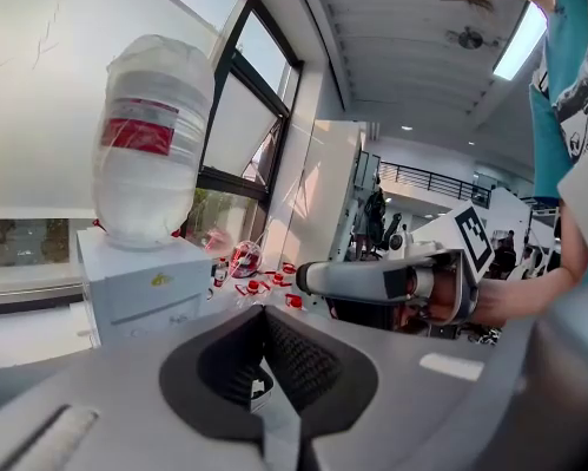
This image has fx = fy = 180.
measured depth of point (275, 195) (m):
1.609
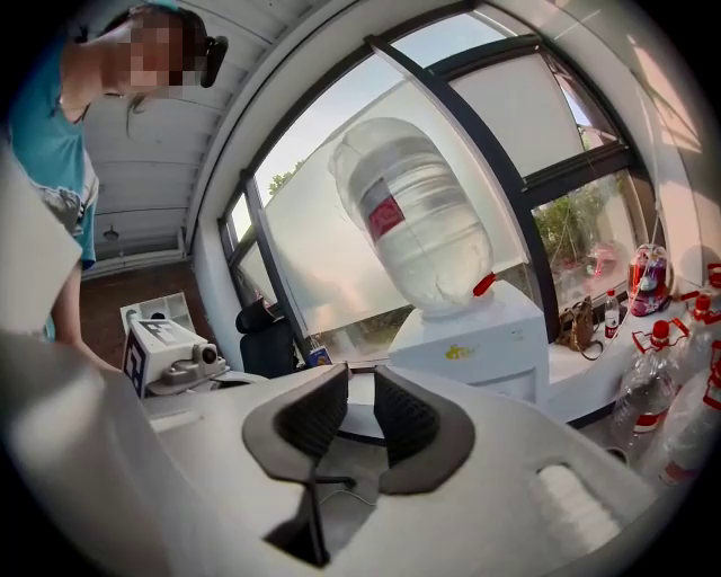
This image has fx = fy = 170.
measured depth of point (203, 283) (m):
1.944
